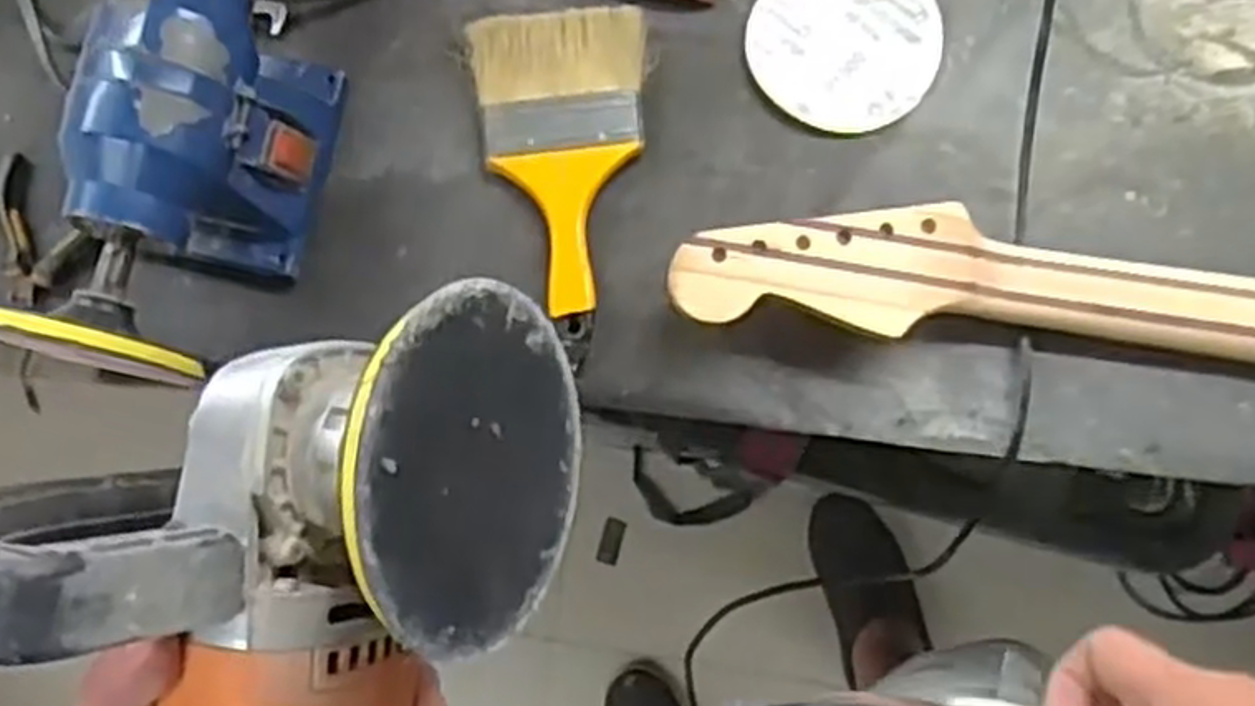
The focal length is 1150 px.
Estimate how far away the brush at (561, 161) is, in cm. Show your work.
Edges: (545, 12), (577, 372)
Real size across the line of sight ≈ 22.3 cm
Size in pixels = √((577 - 545)² + (372 - 12)²) = 361 px
Depth = focal length · real size / size in pixels = 1150 · 22.3 / 361 = 71.0 cm
